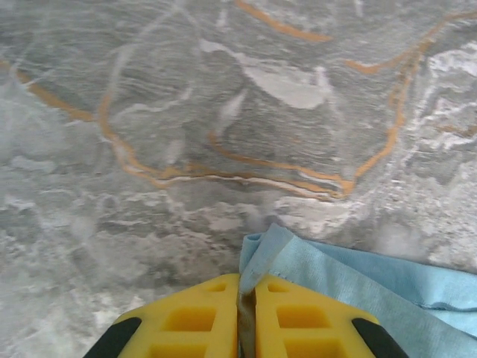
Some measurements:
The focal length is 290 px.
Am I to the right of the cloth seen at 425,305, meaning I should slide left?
no

